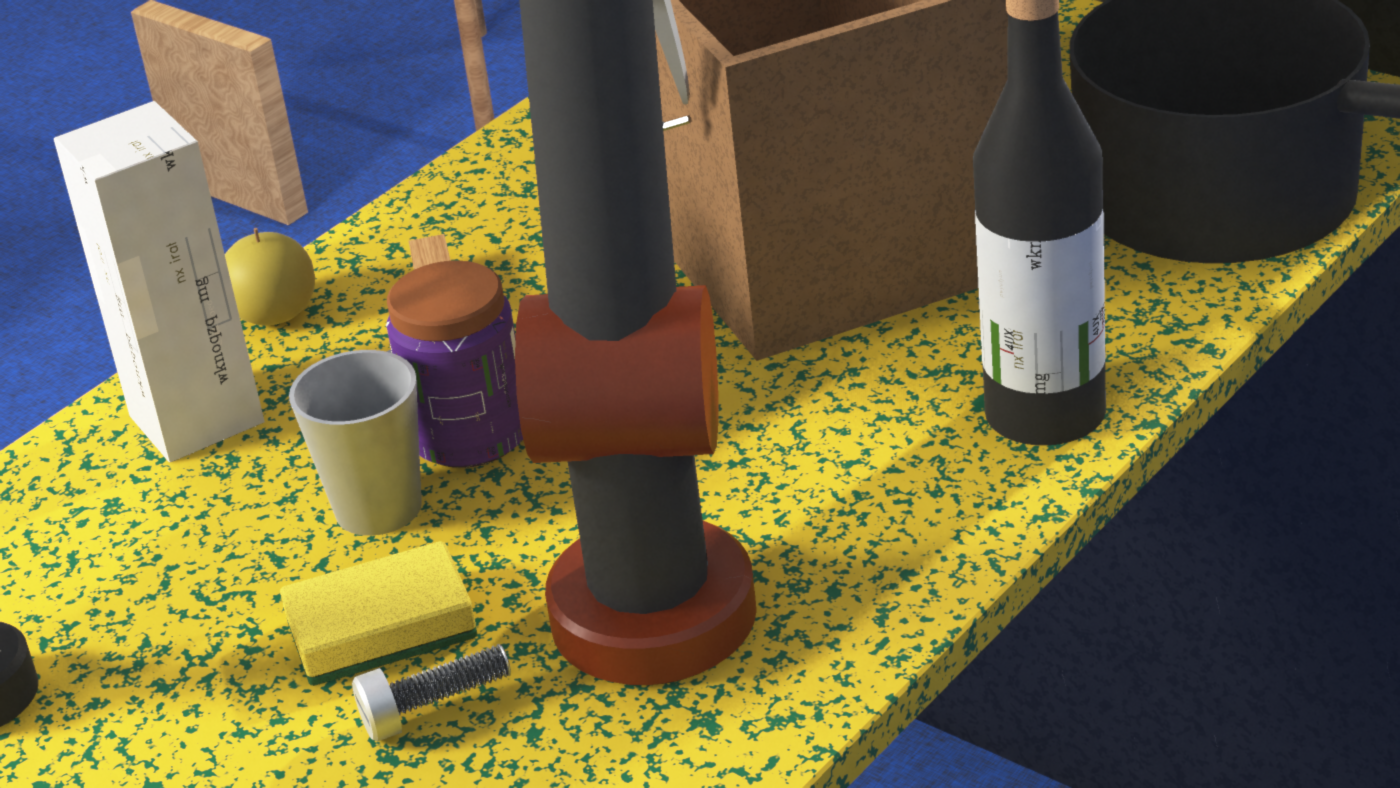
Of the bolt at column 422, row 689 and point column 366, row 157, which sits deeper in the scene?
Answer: point column 366, row 157
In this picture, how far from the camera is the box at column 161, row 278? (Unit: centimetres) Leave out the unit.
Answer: 169
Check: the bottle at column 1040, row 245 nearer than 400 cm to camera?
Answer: Yes.
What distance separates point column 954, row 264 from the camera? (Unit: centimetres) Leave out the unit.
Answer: 181
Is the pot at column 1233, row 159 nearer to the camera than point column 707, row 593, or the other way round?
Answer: point column 707, row 593
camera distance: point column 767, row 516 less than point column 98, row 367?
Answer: Yes.
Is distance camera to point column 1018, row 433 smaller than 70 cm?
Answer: No.
